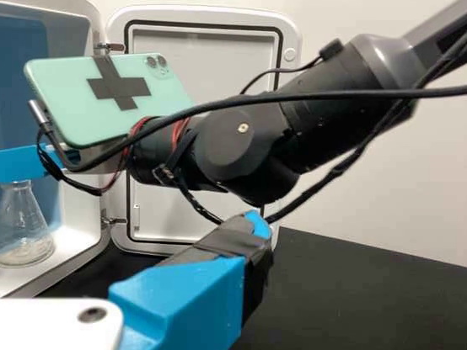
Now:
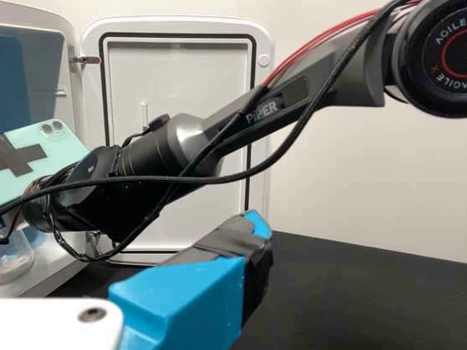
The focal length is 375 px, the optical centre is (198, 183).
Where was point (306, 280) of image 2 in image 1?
[320, 280]
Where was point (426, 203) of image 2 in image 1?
[448, 207]
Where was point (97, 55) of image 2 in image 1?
[122, 43]
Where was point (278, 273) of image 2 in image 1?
[292, 271]
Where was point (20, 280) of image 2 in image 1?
[38, 263]
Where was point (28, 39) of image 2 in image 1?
[53, 24]
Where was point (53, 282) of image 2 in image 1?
[67, 268]
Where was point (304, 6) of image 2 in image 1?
[334, 0]
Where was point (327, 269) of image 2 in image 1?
[342, 270]
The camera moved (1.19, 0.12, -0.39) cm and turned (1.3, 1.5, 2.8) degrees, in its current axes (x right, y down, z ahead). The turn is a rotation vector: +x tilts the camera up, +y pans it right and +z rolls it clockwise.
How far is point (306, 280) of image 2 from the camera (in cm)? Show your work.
Match in image 1: (320, 280)
Lens distortion: small
With the camera's turn undone = (320, 280) rotated by (-1.3, -1.5, -2.8) degrees = (315, 282)
Disparity in x = 315 - 306 = 9 px, too small to triangulate
Depth by eye ≈ 57.1 cm
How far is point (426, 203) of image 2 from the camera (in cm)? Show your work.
Match in image 1: (448, 207)
Lens distortion: too large to triangulate
Depth by eye ≈ 65.4 cm
